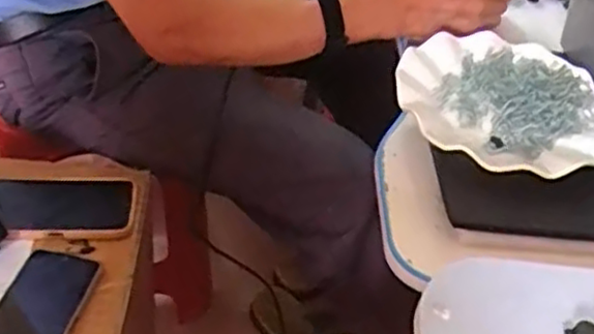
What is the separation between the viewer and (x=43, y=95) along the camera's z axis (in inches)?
31.07

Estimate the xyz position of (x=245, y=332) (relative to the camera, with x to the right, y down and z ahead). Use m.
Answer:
(-0.091, 0.292, 1.248)

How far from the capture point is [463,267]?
1.392 feet

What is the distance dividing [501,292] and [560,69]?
311 mm

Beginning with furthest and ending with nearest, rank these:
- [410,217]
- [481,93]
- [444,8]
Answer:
[444,8] > [481,93] > [410,217]

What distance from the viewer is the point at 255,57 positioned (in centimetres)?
68.6

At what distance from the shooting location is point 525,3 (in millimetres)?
804

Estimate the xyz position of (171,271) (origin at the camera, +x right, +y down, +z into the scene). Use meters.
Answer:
(-0.198, 0.164, 1.106)

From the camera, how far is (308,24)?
0.666m

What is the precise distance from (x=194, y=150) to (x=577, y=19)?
1.447 feet

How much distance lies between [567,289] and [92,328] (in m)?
0.427

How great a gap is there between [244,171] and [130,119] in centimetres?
15.5

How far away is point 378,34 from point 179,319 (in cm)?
68.2

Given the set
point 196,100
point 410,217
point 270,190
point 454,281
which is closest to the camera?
point 454,281

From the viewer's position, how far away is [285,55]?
0.692 m

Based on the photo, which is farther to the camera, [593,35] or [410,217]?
[593,35]

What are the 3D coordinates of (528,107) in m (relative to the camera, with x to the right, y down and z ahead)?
(0.200, -0.052, 0.620)

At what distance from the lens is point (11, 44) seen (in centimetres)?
77.3

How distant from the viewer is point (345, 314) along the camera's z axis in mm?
1246

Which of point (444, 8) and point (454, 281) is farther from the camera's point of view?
point (444, 8)

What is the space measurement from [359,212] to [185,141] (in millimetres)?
218

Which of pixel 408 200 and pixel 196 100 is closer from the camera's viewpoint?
pixel 408 200

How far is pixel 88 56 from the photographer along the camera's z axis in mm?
776
